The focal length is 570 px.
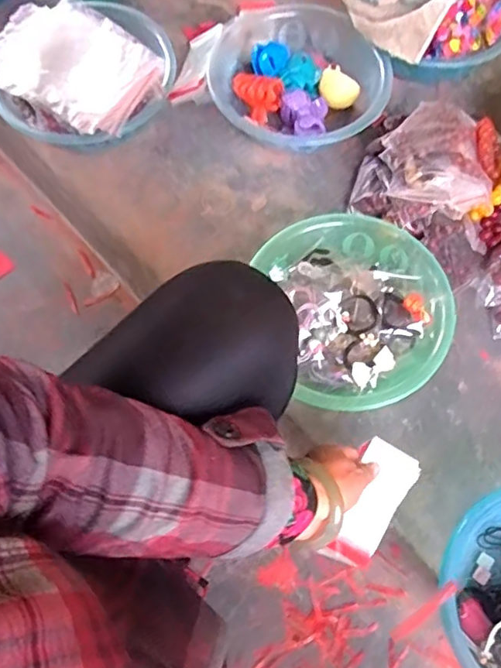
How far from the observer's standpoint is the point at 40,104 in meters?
0.775

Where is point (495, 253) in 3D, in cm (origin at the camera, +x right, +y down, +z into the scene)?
(30.3, -9.8, 70.7)

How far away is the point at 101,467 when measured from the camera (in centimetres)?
32.6

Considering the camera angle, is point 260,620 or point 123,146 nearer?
point 260,620

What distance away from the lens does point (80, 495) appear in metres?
0.317

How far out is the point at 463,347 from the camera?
684mm

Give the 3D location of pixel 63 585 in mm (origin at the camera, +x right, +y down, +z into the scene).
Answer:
(-83, 112, 247)

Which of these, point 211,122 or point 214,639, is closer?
point 214,639

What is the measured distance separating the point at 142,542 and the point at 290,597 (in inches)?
18.09

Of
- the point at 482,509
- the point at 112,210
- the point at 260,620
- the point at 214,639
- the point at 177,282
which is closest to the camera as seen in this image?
the point at 214,639

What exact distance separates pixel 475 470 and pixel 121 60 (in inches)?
25.87

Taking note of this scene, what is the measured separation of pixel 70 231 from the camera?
3.309 feet

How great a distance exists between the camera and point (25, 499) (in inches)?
11.33

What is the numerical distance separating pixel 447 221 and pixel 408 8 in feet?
0.978

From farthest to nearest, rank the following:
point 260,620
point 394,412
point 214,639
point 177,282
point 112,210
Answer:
point 112,210 > point 260,620 > point 394,412 > point 177,282 > point 214,639

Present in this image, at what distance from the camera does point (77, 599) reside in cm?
24.7

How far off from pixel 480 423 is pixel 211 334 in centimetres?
38.1

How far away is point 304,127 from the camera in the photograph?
787mm

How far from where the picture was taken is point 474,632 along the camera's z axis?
527 millimetres

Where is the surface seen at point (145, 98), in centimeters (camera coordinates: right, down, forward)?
(-13.1, -29.3, 77.1)

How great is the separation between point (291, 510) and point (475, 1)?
28.48 inches

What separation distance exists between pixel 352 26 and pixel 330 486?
0.680 metres

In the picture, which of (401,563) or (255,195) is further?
(255,195)
